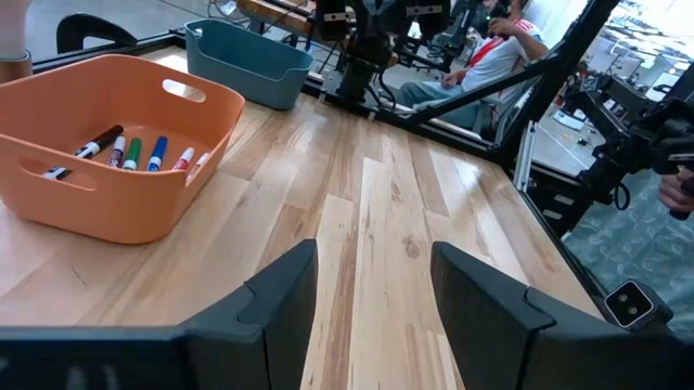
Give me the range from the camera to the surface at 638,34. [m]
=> 2.968 m
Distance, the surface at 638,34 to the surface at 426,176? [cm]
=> 360.6 cm
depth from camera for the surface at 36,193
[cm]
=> 23.6 cm
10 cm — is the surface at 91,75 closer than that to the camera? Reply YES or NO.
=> NO
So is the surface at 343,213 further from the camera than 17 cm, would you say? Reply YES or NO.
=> YES
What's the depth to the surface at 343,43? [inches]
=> 26.3 in
